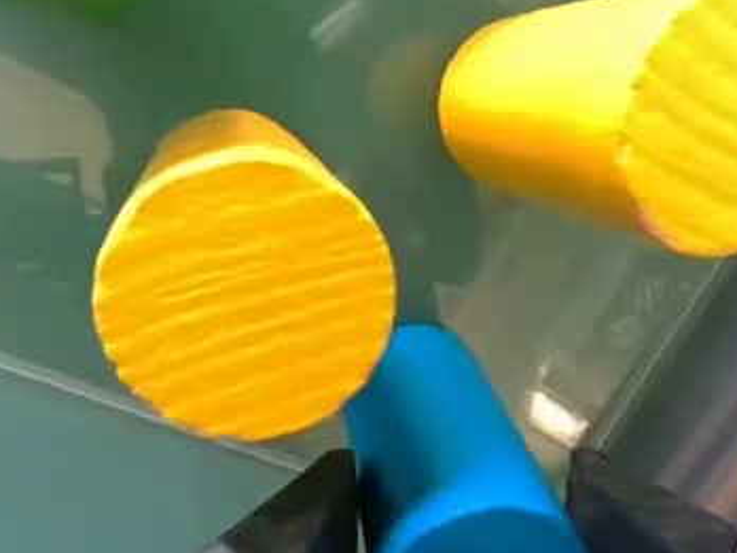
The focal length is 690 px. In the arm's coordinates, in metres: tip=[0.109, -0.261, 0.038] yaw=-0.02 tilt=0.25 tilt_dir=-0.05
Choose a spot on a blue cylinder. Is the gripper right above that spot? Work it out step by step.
Blue cylinder: at (458, 505)
Spot straight below the gripper: (472, 475)
Gap right in the image ≈ -0.009 m
Gap up in the image ≈ 0.009 m, ignoring height (the point only appears below the landing spot because of the viewpoint)
Image right, in the arm's axes = (cos(yaw), sin(yaw)) = (cos(-0.02), sin(-0.02)) = (1.000, -0.020)
Image up, in the arm's axes = (-sin(yaw), cos(yaw)) = (0.020, 1.000)
Move = gap right × image right + gap up × image up = -0.009 × (1.000, -0.020) + 0.009 × (0.020, 1.000) = (-0.009, 0.009) m
Goal = tip + move = (0.109, -0.261) + (-0.009, 0.009) = (0.100, -0.252) m
Distance to move = √((-0.009)² + 0.009²) = 0.013 m
Lined up (within 0.02 m)? 0.013 < 0.02, so yes
